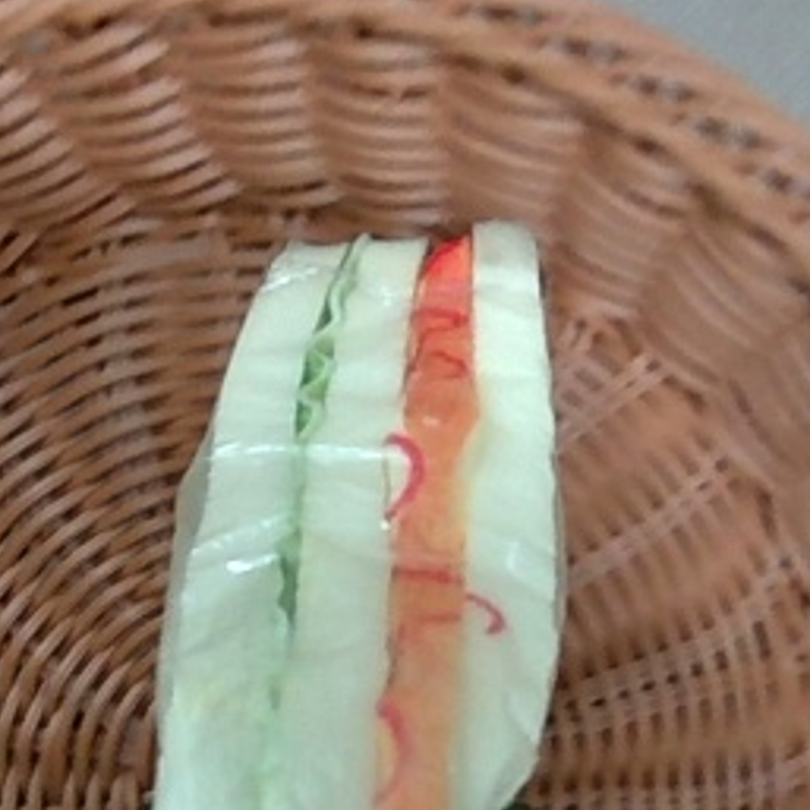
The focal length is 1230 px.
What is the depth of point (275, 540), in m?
0.15
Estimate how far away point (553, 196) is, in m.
0.21
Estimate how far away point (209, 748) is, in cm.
14.2
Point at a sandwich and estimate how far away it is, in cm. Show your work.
Position in the image: (357, 682)
Endpoints: (159, 705), (543, 731)
Apparent size = √((543 − 159)² + (731 − 705)²) = 385 px
Actual size ≈ 4.6 cm
Distance from the camera = focal length × actual size / apparent size = 1230 × 4.6 / 385 = 14.7 cm
